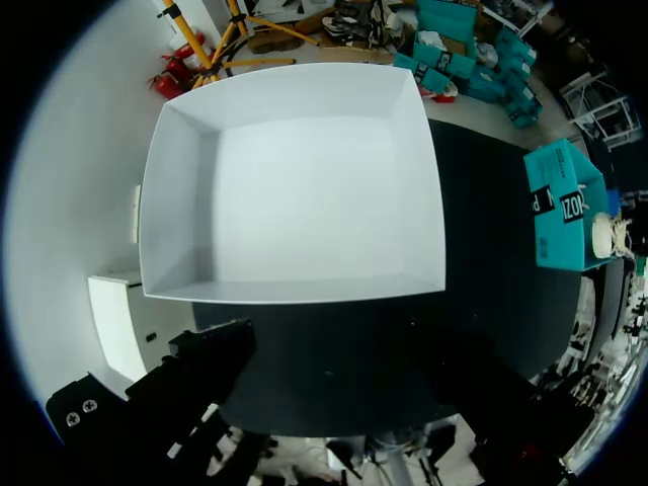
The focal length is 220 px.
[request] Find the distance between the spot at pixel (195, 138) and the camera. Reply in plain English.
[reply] The spot at pixel (195, 138) appears at a camera distance of 31.1 cm.
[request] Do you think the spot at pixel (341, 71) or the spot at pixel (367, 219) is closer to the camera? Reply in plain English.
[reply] Of the spot at pixel (341, 71) and the spot at pixel (367, 219), the lower depth value goes to the spot at pixel (341, 71).
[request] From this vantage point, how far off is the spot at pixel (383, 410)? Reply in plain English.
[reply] The spot at pixel (383, 410) has a depth from the camera of 35.1 cm.
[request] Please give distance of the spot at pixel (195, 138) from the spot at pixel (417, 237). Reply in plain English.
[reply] The segment joining the spot at pixel (195, 138) and the spot at pixel (417, 237) has a length of 42.6 cm.
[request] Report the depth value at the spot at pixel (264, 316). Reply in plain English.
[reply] The distance between the lens and the spot at pixel (264, 316) is 34.6 cm.
